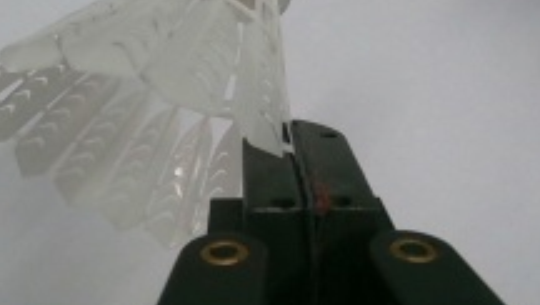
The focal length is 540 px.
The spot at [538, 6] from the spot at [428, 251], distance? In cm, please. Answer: About 23 cm.
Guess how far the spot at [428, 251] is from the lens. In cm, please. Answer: About 8 cm.
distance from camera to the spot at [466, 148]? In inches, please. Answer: About 9 in.
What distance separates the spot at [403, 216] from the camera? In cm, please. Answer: About 22 cm.
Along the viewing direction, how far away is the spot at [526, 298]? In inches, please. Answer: About 9 in.
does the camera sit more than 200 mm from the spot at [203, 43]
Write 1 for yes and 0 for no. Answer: 0
